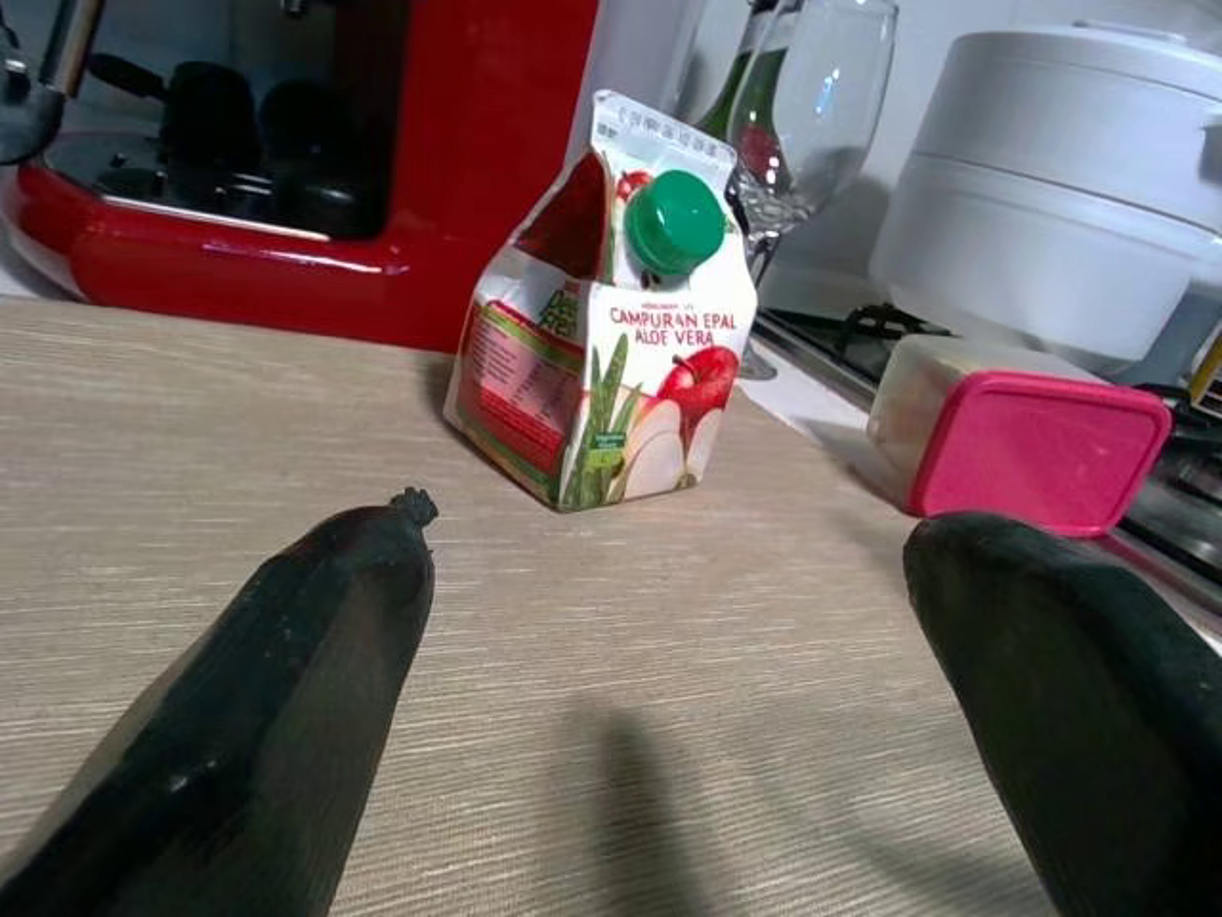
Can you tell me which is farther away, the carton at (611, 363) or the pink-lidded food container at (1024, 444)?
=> That's the pink-lidded food container.
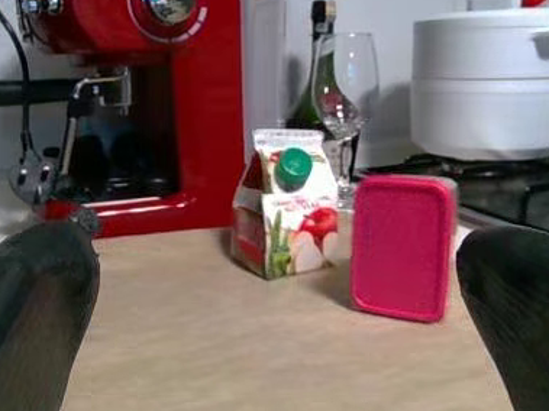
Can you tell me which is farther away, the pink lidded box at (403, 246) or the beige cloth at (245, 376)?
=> That's the pink lidded box.
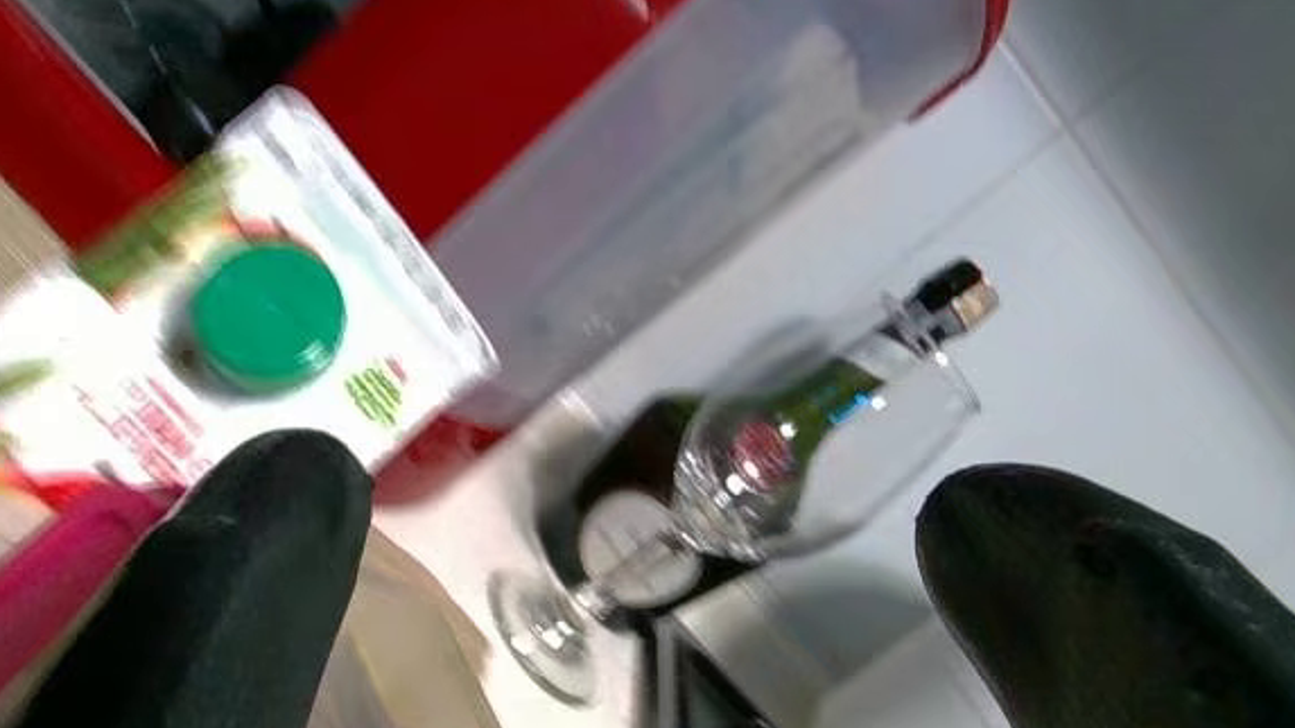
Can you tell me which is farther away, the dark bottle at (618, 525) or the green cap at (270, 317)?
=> That's the dark bottle.
